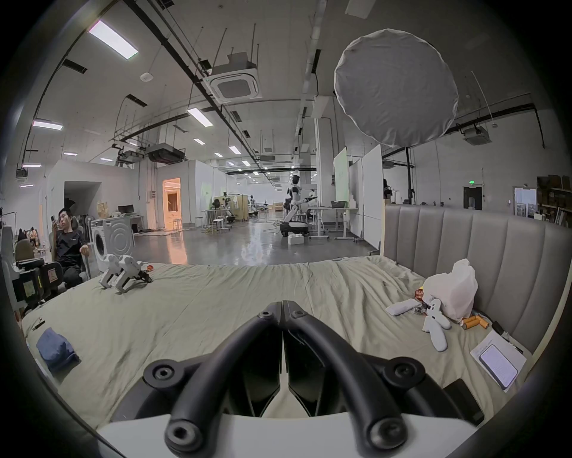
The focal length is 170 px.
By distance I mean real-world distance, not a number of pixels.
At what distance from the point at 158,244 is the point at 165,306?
4.514 meters

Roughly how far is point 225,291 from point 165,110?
21.728 ft

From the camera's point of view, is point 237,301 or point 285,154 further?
point 285,154

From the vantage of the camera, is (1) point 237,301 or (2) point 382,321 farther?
(1) point 237,301

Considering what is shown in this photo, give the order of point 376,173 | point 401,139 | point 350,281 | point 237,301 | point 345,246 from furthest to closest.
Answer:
point 345,246, point 376,173, point 401,139, point 350,281, point 237,301

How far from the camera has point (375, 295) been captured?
22.93 inches

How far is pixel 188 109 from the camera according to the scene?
3043mm

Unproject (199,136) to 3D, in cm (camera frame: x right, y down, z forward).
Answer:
(-374.8, -400.2, 596.7)

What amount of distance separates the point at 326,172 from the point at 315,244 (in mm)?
3247

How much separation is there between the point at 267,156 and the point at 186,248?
550.7 centimetres

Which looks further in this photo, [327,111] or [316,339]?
[327,111]

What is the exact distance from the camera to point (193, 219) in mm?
6264

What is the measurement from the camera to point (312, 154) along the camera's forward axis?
678.0 centimetres

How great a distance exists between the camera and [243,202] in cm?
682.2

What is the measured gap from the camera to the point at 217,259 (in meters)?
2.772

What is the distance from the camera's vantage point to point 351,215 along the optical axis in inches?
160.51

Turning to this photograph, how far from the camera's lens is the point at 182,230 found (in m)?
5.660

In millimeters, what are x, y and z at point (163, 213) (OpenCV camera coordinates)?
(-5275, -679, 6049)

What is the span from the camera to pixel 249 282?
783 millimetres

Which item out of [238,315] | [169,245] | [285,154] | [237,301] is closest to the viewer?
[238,315]

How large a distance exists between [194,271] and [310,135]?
23.123 feet

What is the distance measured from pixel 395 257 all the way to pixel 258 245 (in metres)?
2.986

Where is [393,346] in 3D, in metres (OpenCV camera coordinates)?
(0.286, 0.312, 0.323)
